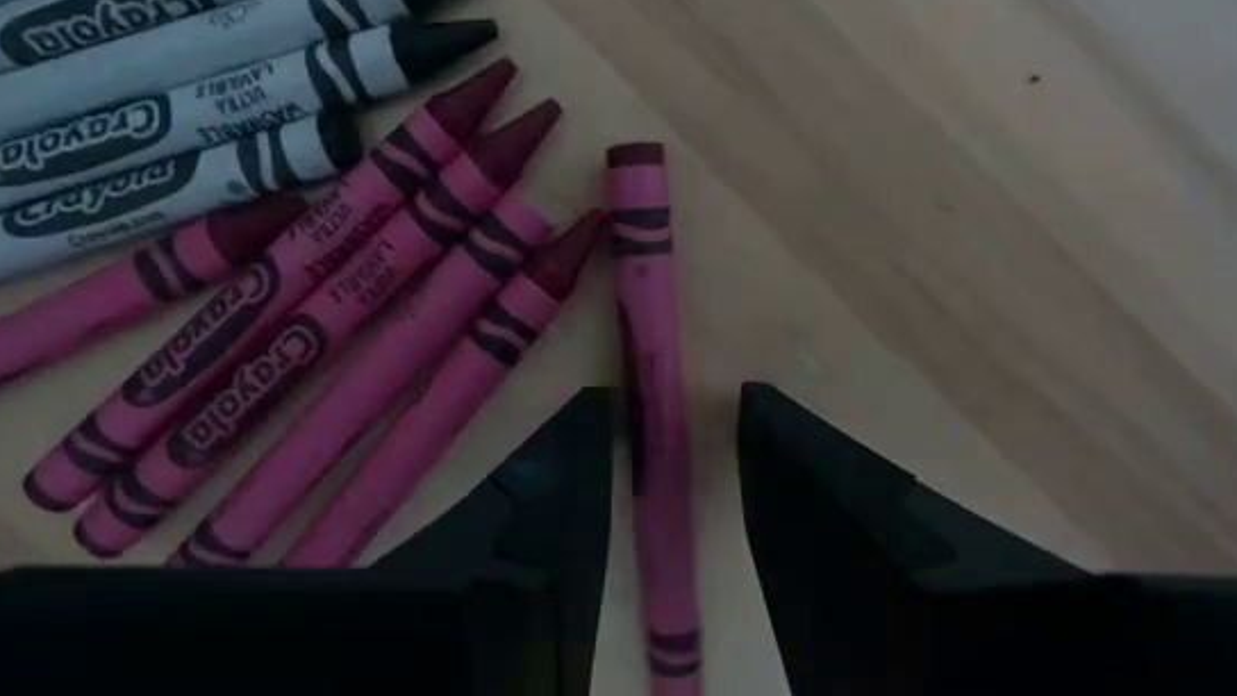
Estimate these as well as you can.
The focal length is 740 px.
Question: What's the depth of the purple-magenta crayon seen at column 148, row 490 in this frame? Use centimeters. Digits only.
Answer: 10.5

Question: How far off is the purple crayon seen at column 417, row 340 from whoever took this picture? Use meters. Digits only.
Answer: 0.103

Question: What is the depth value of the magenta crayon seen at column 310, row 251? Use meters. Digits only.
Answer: 0.101

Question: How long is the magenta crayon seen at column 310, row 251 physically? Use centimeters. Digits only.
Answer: 9.2

